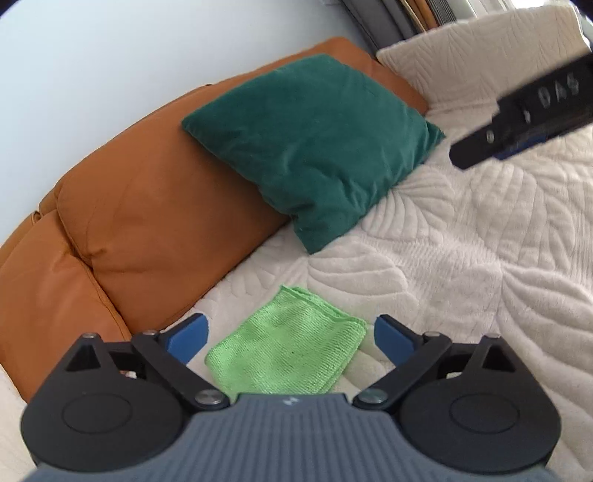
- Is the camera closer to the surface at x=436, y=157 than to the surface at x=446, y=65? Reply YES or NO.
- YES
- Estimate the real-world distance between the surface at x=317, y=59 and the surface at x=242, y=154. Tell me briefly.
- The distance is about 315 mm.
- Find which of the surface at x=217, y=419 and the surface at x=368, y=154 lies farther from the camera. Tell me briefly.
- The surface at x=368, y=154 sits farther back.
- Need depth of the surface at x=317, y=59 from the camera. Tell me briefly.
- 499 mm or so.
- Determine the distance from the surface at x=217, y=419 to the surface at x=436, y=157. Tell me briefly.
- ~498 mm
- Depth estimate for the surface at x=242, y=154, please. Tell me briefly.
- Estimated at 399 mm.
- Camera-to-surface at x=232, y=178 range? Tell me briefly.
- Its depth is about 477 mm.
